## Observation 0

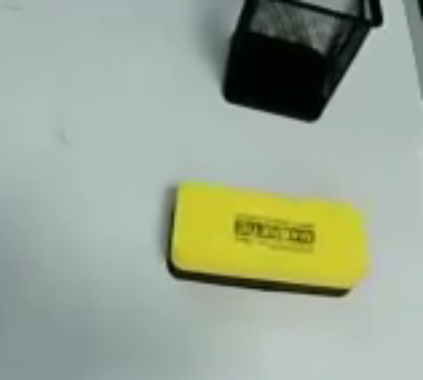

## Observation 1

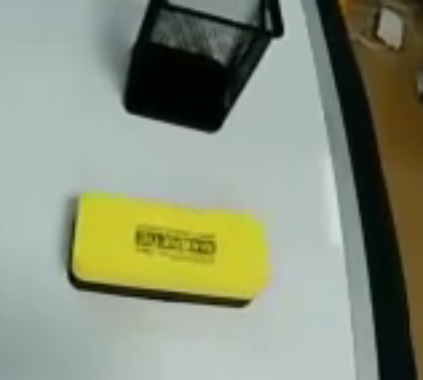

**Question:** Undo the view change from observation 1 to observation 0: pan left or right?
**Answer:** right

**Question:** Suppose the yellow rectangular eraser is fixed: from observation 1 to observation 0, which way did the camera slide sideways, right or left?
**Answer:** left

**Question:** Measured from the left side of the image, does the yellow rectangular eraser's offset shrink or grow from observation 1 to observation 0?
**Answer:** grow

